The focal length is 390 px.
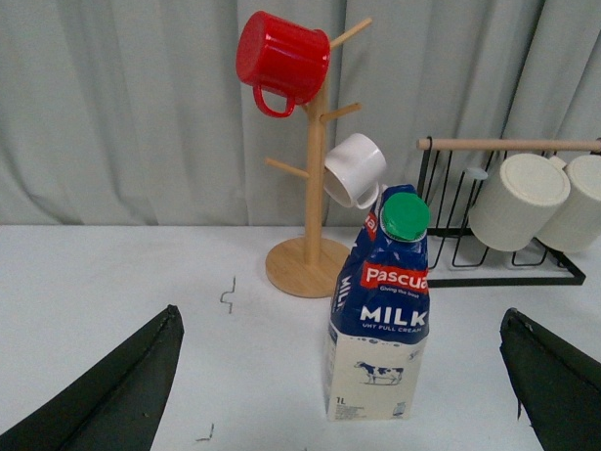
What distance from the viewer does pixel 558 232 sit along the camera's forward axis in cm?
46.3

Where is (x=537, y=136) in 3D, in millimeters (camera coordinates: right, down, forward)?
(327, -122, 535)

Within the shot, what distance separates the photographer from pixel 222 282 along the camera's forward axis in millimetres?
511

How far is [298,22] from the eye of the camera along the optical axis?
44.6 centimetres

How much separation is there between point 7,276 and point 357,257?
49.2 centimetres

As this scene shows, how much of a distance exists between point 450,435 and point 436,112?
15.18 inches

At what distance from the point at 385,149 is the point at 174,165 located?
0.29 meters

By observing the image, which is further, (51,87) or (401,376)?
(51,87)

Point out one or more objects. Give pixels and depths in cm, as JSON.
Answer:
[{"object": "milk", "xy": [379, 327], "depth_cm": 27.2}]

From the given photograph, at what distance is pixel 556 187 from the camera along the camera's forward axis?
0.42 m

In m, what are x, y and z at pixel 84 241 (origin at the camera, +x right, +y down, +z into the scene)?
(-0.327, 0.024, 0.586)

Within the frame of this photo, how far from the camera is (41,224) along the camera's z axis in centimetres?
62.1

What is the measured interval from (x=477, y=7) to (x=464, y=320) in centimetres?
36.6

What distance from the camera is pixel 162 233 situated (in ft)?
2.00

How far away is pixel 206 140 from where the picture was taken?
20.75 inches

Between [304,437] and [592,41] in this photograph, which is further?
[592,41]

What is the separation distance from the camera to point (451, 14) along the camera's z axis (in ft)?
1.49

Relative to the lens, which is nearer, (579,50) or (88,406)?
(88,406)
